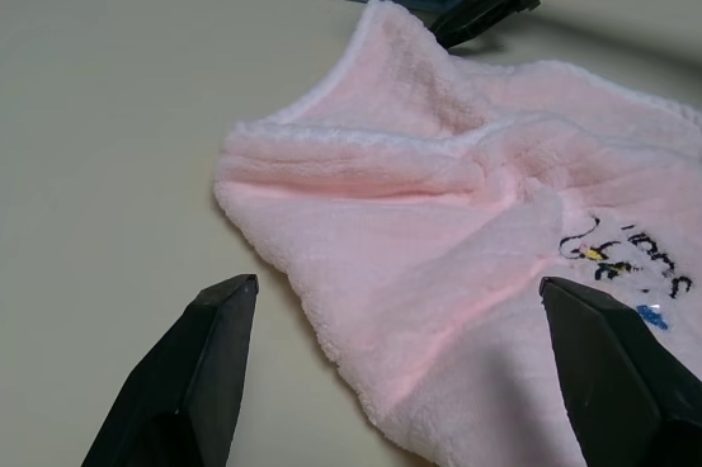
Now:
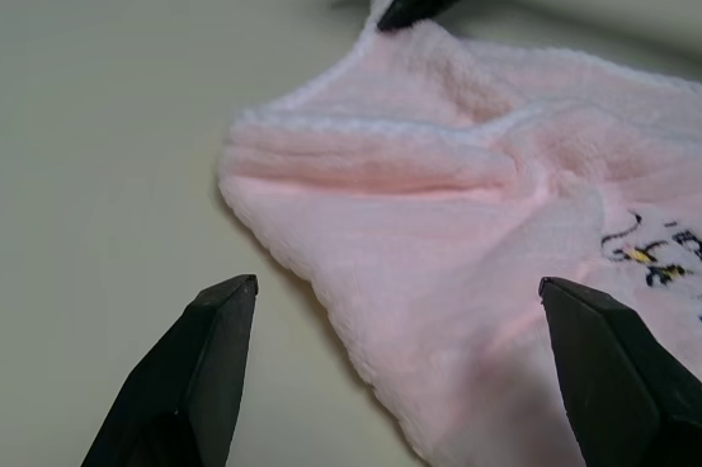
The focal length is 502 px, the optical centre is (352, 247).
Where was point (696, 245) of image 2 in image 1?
[649, 245]
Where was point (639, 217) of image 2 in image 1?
[597, 220]
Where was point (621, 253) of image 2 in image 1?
[577, 252]
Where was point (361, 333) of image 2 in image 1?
[327, 316]
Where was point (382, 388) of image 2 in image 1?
[344, 366]
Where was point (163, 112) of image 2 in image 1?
[168, 126]
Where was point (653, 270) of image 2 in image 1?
[602, 267]
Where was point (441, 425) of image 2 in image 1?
[393, 398]
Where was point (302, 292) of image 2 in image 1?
[281, 283]
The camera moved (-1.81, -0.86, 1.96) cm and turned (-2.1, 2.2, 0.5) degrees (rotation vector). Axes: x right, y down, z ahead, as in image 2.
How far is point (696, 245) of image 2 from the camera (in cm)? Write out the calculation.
Same point in image 1: (649, 245)
Lens distortion: small
Corrected for the turn = (649, 245) rotated by (2.1, -2.2, -0.5) degrees = (624, 224)
Shift in x = 624 - 696 = -72 px
Pixels from centre = 624 - 352 = 272 px
Depth = (focal length × move right - pixels from centre × move ahead) / shift = (502 × (-1.81) - 272 × 1.96) / (-72) = (-908.62 - 533.12) / (-72) = -1441.74 / (-72) = 20.0 cm
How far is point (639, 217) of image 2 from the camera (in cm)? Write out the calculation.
Same point in image 1: (597, 220)
Lens distortion: small
Corrected for the turn = (597, 220) rotated by (2.1, -2.2, -0.5) degrees = (574, 200)
Shift in x = 574 - 639 = -65 px
Pixels from centre = 574 - 352 = 222 px
Depth = (focal length × move right - pixels from centre × move ahead) / shift = (502 × (-1.81) - 222 × 1.96) / (-65) = (-908.62 - 435.12) / (-65) = -1343.74 / (-65) = 20.7 cm
